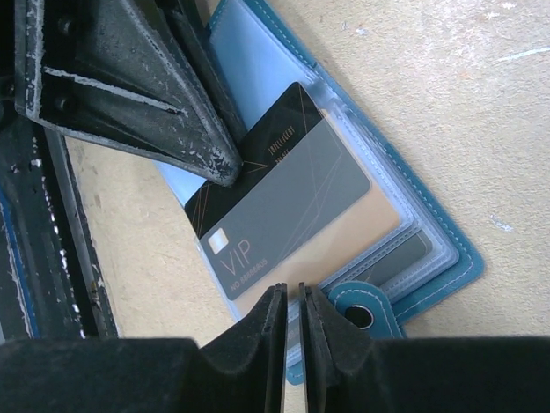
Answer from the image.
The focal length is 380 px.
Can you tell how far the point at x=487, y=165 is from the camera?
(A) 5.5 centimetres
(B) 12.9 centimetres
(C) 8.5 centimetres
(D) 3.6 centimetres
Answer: (B) 12.9 centimetres
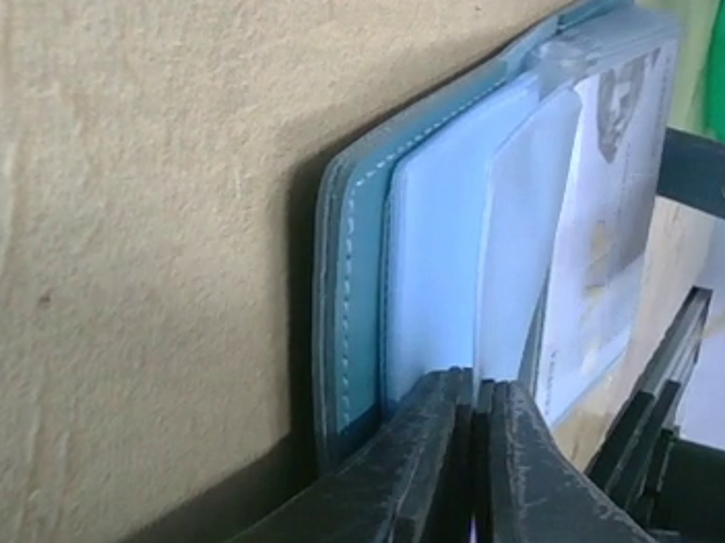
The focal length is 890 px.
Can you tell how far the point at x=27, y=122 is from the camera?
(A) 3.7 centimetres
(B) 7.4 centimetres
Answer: (B) 7.4 centimetres
